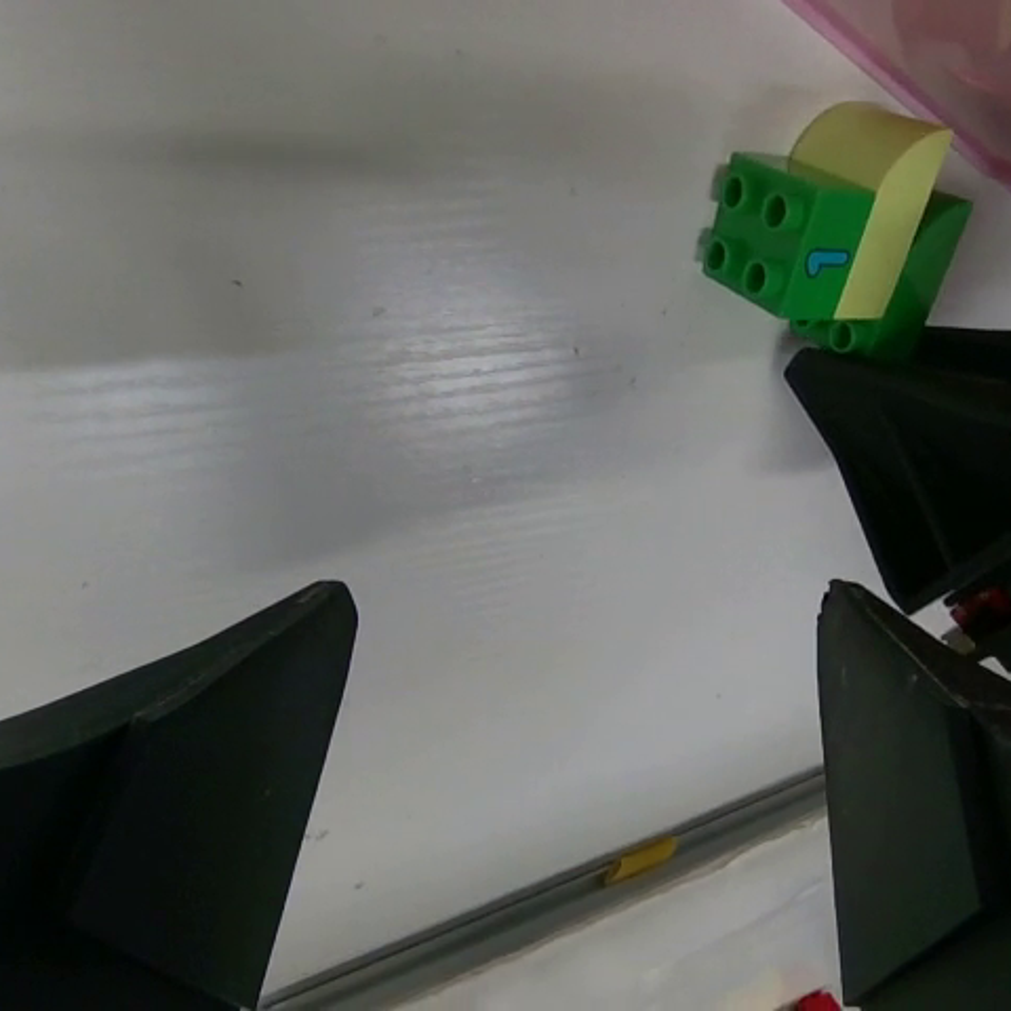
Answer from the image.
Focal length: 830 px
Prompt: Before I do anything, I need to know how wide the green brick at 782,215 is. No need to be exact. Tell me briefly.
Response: Around 0.04 metres, I'd say.

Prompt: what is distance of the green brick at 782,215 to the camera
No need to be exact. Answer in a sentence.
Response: I'd say 0.20 metres.

